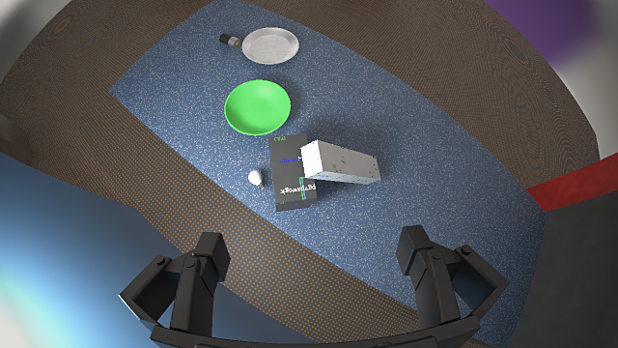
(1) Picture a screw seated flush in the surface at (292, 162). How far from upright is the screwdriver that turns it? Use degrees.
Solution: 0°
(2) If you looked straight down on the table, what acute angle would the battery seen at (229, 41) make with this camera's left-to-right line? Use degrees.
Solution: 32°
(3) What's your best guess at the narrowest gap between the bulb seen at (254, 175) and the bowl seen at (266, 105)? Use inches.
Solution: 3.0 inches
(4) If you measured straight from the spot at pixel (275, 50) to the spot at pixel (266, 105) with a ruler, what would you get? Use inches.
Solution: 8.0 inches
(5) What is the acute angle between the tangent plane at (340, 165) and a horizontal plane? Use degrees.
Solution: 38°
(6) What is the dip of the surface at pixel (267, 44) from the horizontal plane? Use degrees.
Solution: 0°
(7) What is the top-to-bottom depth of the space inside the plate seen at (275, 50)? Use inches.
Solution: 0.5 inches
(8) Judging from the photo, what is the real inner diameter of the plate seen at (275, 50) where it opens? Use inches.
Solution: 6.3 inches
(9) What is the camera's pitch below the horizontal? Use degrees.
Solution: 72°
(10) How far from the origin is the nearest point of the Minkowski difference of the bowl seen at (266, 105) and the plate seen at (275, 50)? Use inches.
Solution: 3.1 inches
